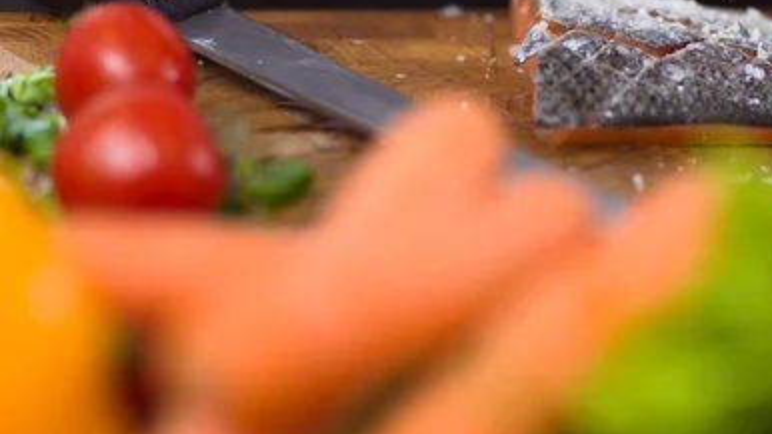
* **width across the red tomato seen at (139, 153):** 4.2 centimeters
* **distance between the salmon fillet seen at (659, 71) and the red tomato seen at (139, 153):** 19.8 centimeters
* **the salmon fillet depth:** 73.5 centimeters
